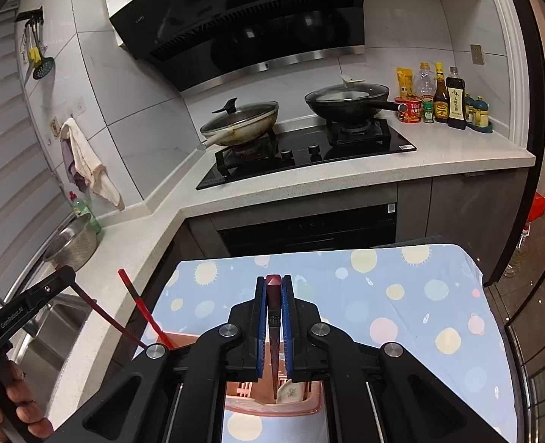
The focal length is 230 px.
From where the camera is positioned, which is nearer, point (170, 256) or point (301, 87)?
point (170, 256)

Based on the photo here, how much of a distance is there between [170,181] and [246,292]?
64.4cm

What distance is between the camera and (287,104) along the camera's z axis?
3.397ft

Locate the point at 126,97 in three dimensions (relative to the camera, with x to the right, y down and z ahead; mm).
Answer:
(-537, -457, 650)

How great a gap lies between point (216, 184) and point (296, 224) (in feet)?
0.999

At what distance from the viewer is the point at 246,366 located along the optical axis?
6.2cm

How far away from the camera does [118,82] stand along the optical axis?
600mm

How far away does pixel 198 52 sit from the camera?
0.774 metres

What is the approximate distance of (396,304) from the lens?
1.113ft

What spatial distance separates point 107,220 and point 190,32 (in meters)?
0.814

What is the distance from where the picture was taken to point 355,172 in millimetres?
603

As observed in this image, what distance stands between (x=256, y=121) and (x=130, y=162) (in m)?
0.462

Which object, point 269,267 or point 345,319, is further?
point 269,267

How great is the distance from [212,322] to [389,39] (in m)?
1.285

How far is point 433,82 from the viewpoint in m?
0.756

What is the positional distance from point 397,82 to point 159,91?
111.5 cm

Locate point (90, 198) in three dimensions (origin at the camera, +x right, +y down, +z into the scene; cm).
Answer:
(-75.0, -9.7, 75.4)

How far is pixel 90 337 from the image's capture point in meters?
0.357

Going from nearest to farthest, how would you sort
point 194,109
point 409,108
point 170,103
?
point 409,108 → point 170,103 → point 194,109

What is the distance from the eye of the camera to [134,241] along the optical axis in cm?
64.5

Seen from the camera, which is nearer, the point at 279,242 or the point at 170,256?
the point at 170,256

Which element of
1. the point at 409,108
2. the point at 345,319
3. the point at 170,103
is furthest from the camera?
the point at 170,103

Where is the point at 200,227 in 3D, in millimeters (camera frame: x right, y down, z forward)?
(-246, 21, 781)
